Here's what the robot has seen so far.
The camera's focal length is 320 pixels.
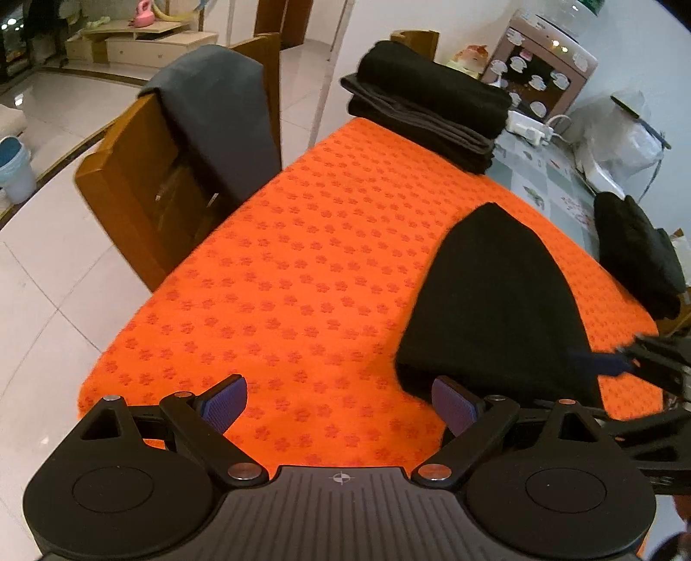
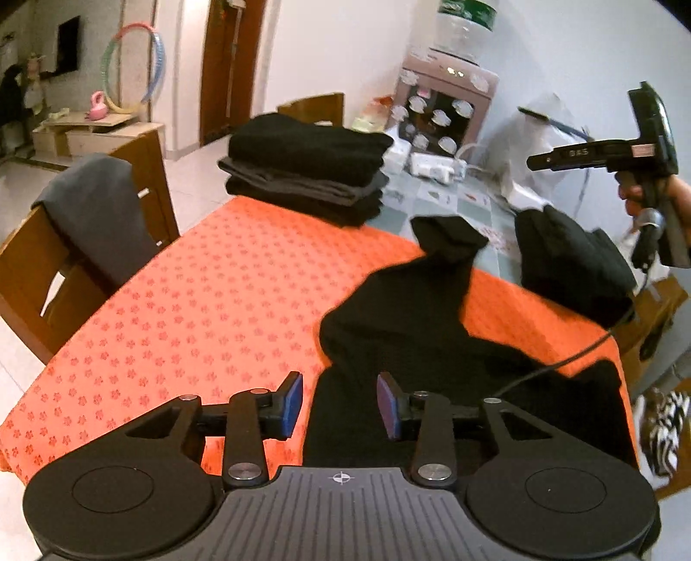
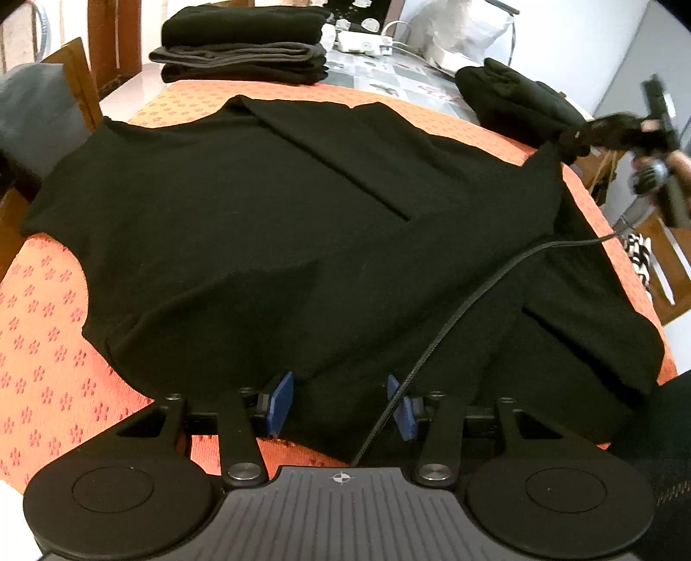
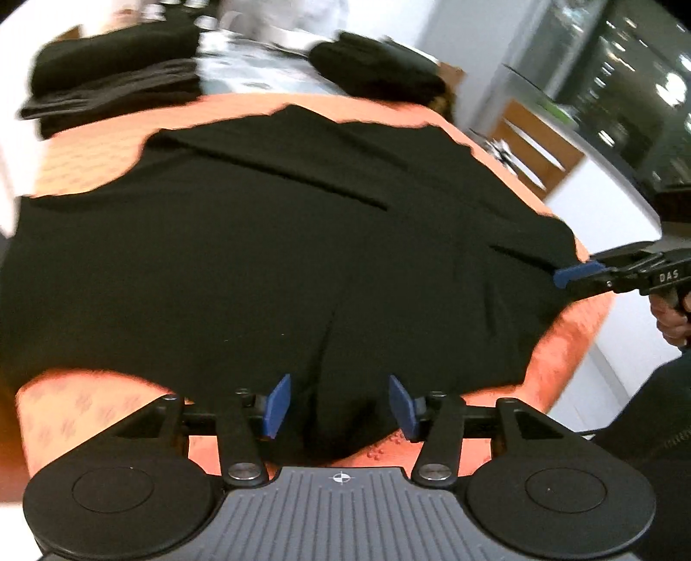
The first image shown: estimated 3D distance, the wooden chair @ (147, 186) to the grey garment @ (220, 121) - 13 centimetres
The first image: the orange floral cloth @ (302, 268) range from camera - 32 centimetres
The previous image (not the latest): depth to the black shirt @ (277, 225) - 23 centimetres
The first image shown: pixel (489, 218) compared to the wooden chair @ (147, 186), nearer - The wooden chair @ (147, 186)
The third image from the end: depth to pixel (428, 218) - 60 centimetres
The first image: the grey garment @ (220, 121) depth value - 33 centimetres
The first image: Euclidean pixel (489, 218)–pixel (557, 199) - 35 centimetres
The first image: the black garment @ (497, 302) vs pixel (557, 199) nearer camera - The black garment @ (497, 302)
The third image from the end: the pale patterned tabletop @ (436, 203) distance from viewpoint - 70 centimetres
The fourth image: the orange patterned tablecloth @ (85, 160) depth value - 25 centimetres
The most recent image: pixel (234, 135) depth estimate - 31 centimetres
